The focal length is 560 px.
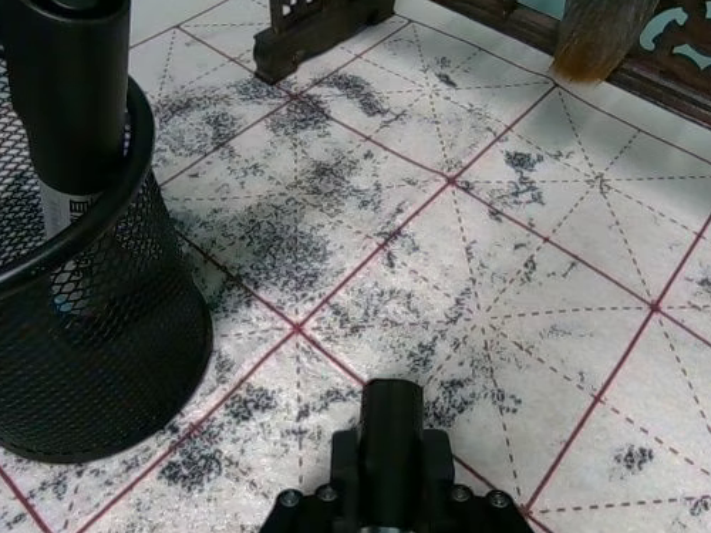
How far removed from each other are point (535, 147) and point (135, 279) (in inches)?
7.63

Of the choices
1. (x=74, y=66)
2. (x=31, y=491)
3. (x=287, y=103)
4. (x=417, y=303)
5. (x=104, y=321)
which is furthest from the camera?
(x=287, y=103)

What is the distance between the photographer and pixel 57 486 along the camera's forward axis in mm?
171

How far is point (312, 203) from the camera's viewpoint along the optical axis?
9.45 inches

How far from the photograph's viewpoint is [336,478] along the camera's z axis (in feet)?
0.49

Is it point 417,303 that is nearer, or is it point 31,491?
point 31,491

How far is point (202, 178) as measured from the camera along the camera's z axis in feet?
0.81

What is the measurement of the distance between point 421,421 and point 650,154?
18.3 cm

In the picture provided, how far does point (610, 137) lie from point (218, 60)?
20.5 cm

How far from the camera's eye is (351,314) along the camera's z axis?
20.8 cm

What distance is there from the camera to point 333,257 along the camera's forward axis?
0.22 meters

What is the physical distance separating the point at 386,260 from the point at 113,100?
0.438 ft

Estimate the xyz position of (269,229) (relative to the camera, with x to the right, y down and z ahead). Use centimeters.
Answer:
(-3.5, -1.5, 23.1)

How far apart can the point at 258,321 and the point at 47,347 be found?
0.08m

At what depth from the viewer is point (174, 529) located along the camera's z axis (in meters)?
0.16

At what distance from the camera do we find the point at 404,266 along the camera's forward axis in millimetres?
221

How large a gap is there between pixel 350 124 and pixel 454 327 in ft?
0.39

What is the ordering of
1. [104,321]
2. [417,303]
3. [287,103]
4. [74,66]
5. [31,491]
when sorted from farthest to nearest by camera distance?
[287,103] → [417,303] → [31,491] → [104,321] → [74,66]

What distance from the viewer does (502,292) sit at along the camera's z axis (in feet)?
0.70

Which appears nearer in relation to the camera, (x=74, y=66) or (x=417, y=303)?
(x=74, y=66)

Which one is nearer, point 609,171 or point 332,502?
point 332,502

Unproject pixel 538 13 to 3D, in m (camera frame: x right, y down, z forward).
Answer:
(0.073, -0.102, 0.224)

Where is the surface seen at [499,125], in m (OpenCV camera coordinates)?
(0.070, -0.068, 0.271)
